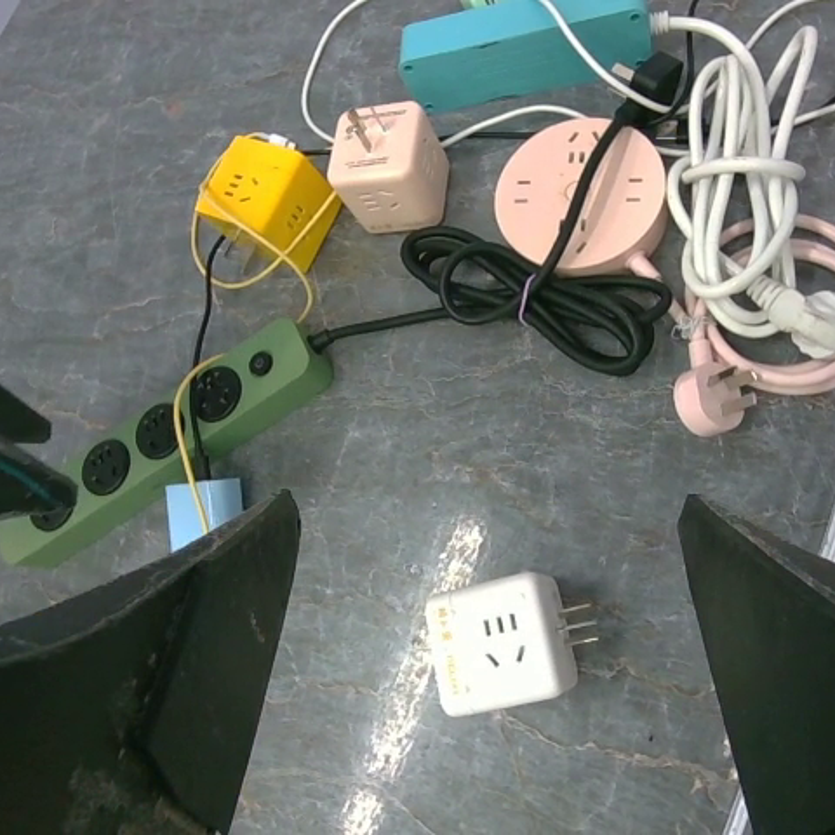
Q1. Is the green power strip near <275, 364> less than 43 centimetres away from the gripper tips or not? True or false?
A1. True.

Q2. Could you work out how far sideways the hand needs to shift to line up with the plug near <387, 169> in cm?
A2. 6.1 left

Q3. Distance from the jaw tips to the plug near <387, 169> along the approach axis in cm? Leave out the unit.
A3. 28.7

